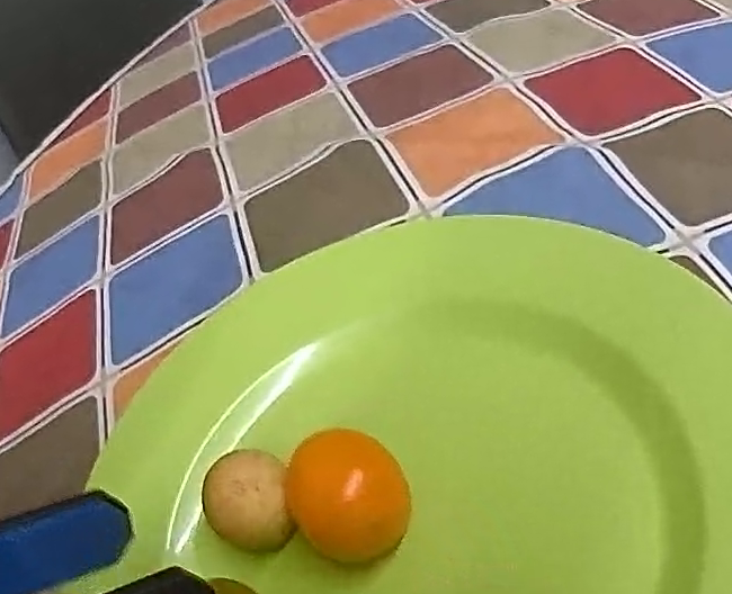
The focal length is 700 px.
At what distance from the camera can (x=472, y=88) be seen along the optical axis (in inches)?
13.94

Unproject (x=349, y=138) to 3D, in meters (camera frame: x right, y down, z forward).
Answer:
(-0.010, -0.081, 0.350)

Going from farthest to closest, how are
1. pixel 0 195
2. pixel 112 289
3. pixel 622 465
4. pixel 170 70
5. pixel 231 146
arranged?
pixel 170 70
pixel 0 195
pixel 231 146
pixel 112 289
pixel 622 465

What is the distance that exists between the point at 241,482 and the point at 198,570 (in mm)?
36

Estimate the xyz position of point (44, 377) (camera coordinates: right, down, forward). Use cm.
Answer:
(-15.3, 3.1, 30.3)

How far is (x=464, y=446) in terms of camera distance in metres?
0.197

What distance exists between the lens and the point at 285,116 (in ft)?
1.293

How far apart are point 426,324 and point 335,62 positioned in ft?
0.857

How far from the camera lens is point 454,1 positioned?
455 mm

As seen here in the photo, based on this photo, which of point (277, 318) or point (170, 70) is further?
point (170, 70)

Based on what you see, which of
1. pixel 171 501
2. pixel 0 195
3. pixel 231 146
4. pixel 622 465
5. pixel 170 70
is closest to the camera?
pixel 622 465

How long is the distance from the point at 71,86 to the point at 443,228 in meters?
0.890

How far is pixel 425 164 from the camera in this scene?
1.029 ft

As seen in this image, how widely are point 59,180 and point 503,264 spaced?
36.0cm

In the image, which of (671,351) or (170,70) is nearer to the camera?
(671,351)

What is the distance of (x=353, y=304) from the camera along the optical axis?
24.0 centimetres

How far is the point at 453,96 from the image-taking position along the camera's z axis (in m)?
0.352

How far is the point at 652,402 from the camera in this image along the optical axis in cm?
18.0

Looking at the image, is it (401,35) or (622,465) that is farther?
(401,35)

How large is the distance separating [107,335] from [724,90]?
1.022ft

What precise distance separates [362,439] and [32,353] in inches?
8.60

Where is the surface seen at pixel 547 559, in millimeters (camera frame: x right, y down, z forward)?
(46, 67, 165)

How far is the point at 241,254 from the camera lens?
30.9 cm
